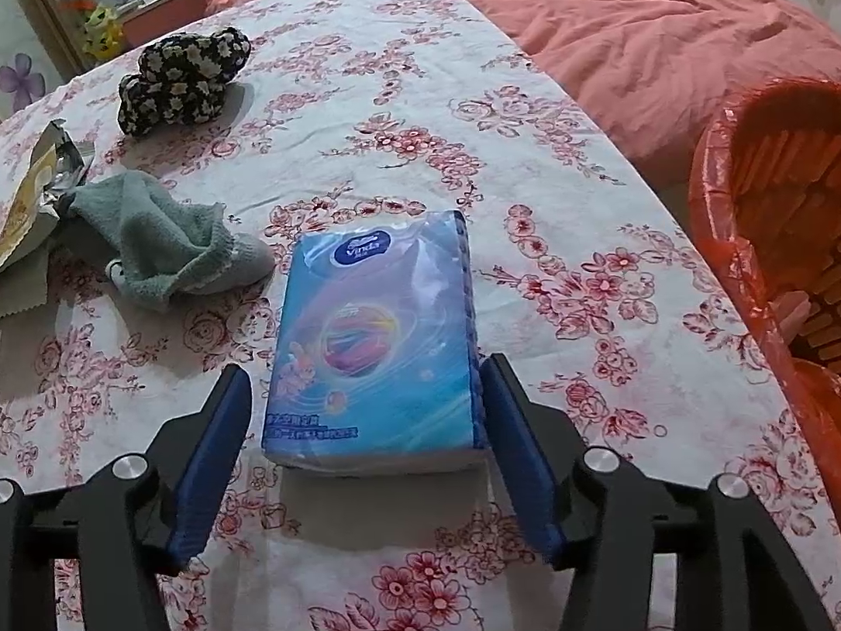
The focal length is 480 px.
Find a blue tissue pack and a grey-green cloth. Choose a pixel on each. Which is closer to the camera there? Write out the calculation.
Blue tissue pack: pixel (373, 390), depth ≈ 10.8 cm
Grey-green cloth: pixel (158, 246), depth ≈ 15.1 cm
Depths: 10.8 < 15.1
Closer: blue tissue pack
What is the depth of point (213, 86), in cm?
24.1
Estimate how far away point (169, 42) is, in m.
0.22
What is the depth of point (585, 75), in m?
0.61
